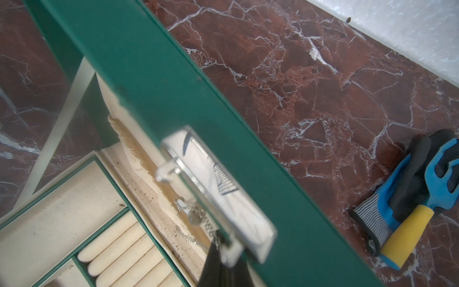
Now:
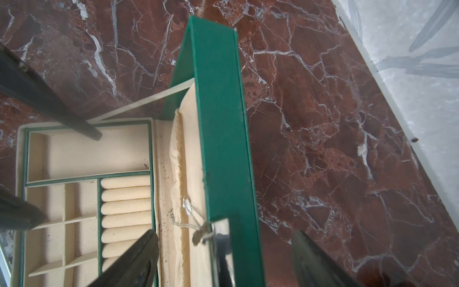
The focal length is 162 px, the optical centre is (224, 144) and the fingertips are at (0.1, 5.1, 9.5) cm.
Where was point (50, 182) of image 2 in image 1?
out of view
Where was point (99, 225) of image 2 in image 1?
out of view
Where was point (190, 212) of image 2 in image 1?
[189, 208]
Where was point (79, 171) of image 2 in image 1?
[46, 265]
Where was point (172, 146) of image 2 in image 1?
[131, 159]
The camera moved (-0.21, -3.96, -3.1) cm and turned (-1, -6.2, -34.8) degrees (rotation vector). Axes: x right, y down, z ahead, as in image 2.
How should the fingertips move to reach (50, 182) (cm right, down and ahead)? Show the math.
In image 1: out of view, so can't triangulate
Estimated depth ≈ 20.4 cm
Right of the camera ≈ -22.1 cm
Down from the camera ≈ 4.4 cm
Offset = (right, down, depth) - fingertips = (-22.1, 4.4, 20.4) - (0.1, 5.1, 9.5) = (-22.2, -0.7, 10.9) cm
Between the fingers? no
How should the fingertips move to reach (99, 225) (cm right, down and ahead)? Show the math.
In image 1: out of view, so can't triangulate
Estimated depth ≈ 20.4 cm
Right of the camera ≈ -15.8 cm
Down from the camera ≈ 9.5 cm
Offset = (right, down, depth) - fingertips = (-15.8, 9.5, 20.4) - (0.1, 5.1, 9.5) = (-15.9, 4.4, 10.9) cm
Between the fingers? no
